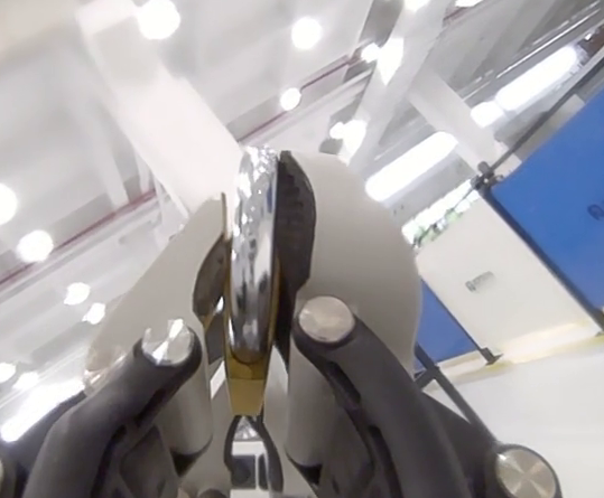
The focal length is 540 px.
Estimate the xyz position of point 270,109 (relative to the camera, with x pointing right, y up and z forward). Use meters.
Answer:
(-0.361, 1.514, 5.800)

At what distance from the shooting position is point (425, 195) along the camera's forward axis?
6830 millimetres

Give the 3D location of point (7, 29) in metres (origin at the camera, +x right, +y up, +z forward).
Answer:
(-1.631, 1.202, 2.761)

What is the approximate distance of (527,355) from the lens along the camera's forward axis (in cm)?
378.5

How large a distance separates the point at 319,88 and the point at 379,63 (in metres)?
0.74

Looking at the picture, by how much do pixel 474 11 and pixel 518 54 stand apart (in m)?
1.45

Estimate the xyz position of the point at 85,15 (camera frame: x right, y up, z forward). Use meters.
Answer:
(-1.202, 1.287, 2.805)

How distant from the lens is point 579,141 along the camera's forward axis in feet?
8.68

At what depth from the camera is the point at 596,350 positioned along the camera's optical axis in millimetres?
3142

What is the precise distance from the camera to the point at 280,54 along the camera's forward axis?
16.735 feet

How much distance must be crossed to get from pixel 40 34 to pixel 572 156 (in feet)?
9.44

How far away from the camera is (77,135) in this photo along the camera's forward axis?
4362 mm

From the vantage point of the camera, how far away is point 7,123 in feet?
12.44

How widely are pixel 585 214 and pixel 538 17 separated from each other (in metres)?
5.04

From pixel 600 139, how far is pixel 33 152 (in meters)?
3.95

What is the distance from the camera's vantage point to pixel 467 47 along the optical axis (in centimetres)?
660.0

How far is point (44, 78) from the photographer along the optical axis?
365.0cm
